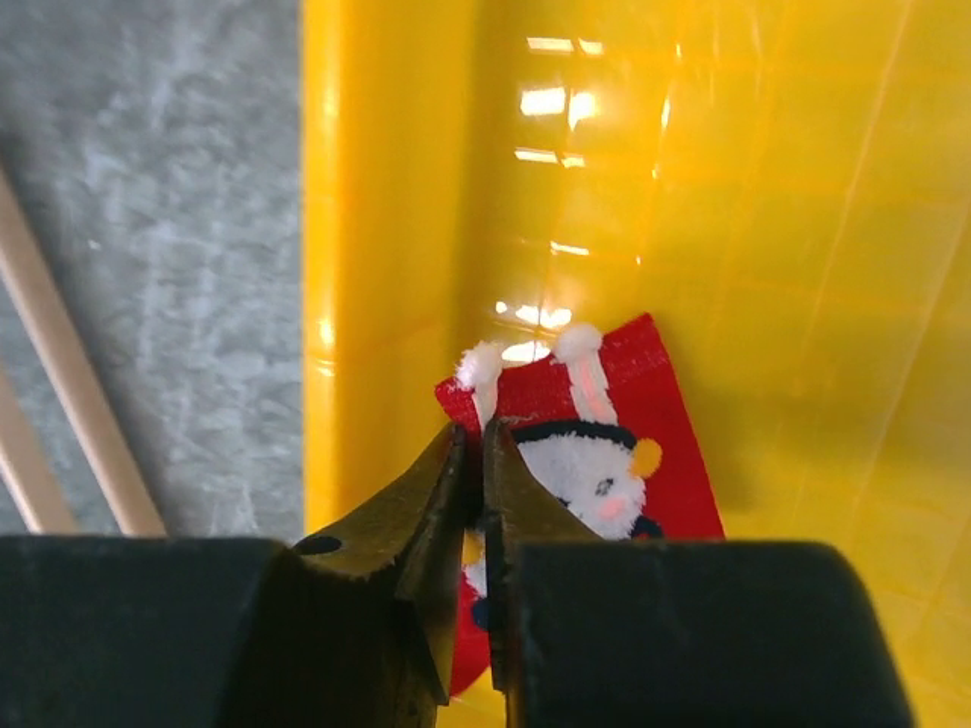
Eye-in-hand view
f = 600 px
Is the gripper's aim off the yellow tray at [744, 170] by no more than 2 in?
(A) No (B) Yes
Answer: A
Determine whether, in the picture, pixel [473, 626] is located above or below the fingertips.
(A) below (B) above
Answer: A
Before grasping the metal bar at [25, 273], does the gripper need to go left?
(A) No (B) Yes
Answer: B
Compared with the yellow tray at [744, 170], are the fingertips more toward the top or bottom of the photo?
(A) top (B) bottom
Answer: B
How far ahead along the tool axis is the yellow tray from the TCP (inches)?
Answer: 2 in
